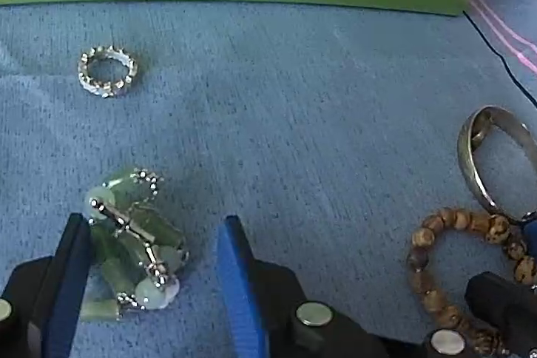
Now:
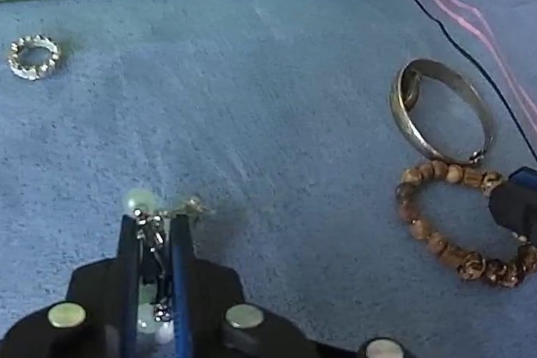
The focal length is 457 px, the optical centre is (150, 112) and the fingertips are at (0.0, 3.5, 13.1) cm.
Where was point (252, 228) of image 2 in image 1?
[340, 275]
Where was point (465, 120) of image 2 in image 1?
[523, 173]
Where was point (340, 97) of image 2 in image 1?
[419, 136]
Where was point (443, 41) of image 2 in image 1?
[506, 79]
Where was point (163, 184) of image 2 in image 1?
[252, 225]
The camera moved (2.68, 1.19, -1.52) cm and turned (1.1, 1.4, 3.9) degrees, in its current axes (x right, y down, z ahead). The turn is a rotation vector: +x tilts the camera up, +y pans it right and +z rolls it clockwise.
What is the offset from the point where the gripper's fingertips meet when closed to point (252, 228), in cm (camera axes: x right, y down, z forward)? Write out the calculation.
Same point in image 1: (340, 275)
Lens distortion: too large to triangulate
Depth ≈ 14.5 cm
Right of the camera ≈ 3.4 cm
Down from the camera ≈ 3.9 cm
From the fingertips = (right, down, depth) - fingertips = (3.4, 3.9, 14.5) - (0.0, 3.5, 13.1) = (3.4, 0.4, 1.4) cm
Between the fingers? maybe
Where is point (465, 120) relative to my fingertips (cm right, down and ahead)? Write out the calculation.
Same point in image 1: (523, 173)
Lens distortion: too large to triangulate
Depth ≈ 18.5 cm
Right of the camera ≈ 15.5 cm
Down from the camera ≈ 0.4 cm
From the fingertips = (right, down, depth) - fingertips = (15.5, 0.4, 18.5) - (0.0, 3.5, 13.1) = (15.5, -3.1, 5.4) cm
Between the fingers? no
